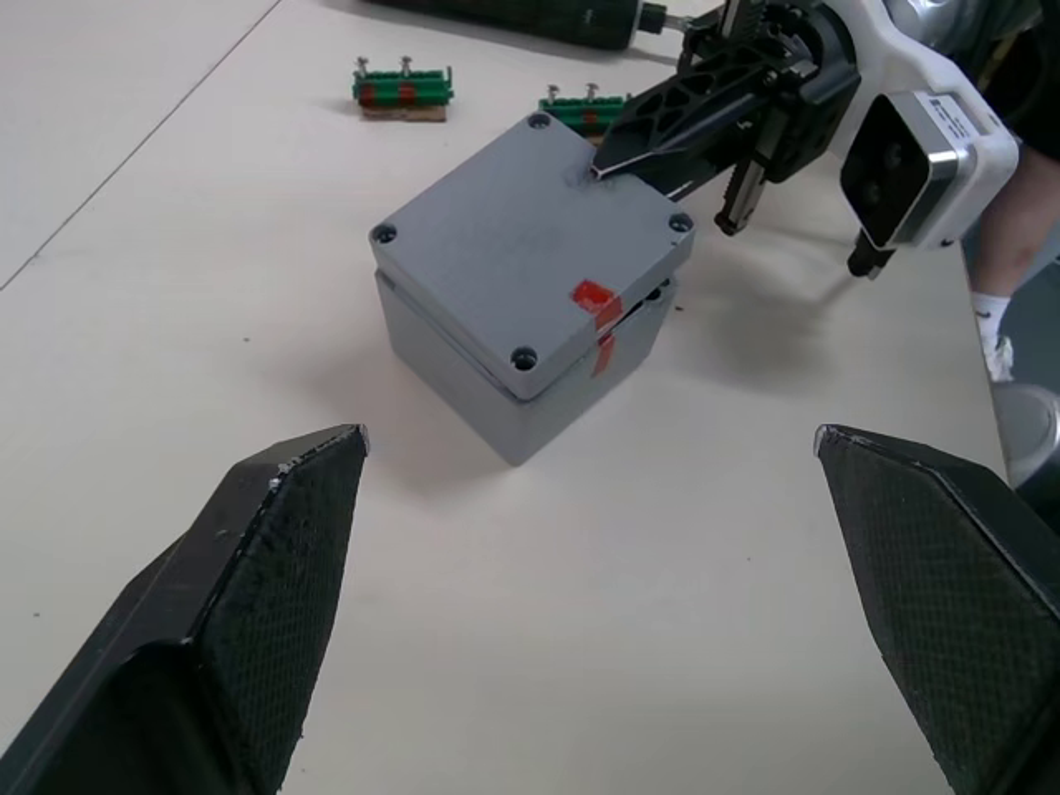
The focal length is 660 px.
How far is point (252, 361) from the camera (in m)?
0.24
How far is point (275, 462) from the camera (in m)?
0.08
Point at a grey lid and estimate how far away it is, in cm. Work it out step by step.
Location: (494, 247)
Opposite edges: (441, 327), (599, 180)
Span in the image = √((599 - 441)² + (327 - 180)²) = 216 px
True span ≈ 6.8 cm
Distance from the camera = focal length · true span / span in the image = 660 · 6.8 / 216 = 20.8 cm
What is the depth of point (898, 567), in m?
0.08
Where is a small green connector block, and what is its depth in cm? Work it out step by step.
Location: (406, 95)
Opposite edges: (353, 88), (451, 88)
Span in the image = 451 - 353 = 98 px
True span ≈ 4.7 cm
Distance from the camera = focal length · true span / span in the image = 660 · 4.7 / 98 = 31.7 cm
